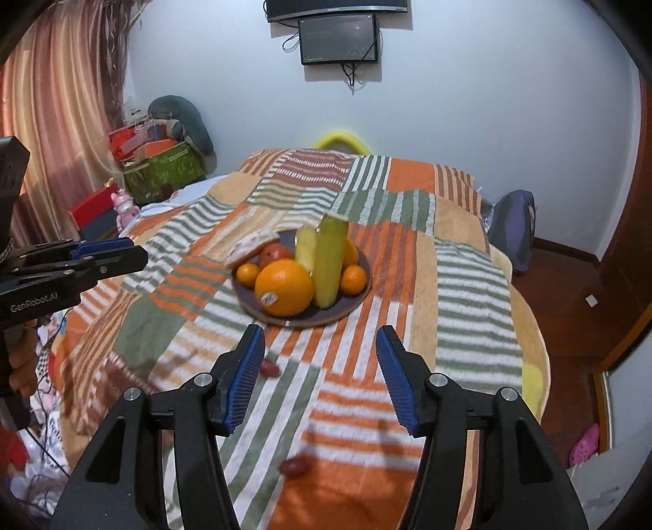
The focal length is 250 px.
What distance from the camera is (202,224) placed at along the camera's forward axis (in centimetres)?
47.8

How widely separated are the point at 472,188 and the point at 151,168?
1.614 metres

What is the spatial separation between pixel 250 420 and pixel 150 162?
1.572 meters

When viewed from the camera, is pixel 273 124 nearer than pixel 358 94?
No

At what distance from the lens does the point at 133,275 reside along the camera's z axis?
0.379 meters

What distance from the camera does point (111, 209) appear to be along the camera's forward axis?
0.812 meters

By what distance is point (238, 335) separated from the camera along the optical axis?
28.7 cm

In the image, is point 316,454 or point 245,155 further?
point 245,155

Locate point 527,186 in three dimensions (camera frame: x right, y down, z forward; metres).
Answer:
(1.242, -0.496, 1.056)

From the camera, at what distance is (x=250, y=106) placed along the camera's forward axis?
126.2 cm

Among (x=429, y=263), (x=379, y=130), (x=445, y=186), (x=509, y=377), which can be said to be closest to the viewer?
(x=509, y=377)

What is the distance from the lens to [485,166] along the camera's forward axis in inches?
43.34

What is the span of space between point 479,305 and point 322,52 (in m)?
1.301

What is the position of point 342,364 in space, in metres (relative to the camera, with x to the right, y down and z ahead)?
(0.025, 0.103, 0.262)

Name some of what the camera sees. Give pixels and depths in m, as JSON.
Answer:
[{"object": "heaped plate", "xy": [358, 301], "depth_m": 0.308}, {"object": "striped blanket", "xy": [408, 252], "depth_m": 0.387}, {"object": "big orange", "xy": [284, 287], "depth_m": 0.264}]

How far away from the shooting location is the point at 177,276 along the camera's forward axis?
36.8 centimetres

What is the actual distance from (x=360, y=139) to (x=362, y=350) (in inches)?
50.75

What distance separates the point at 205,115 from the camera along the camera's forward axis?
4.430ft
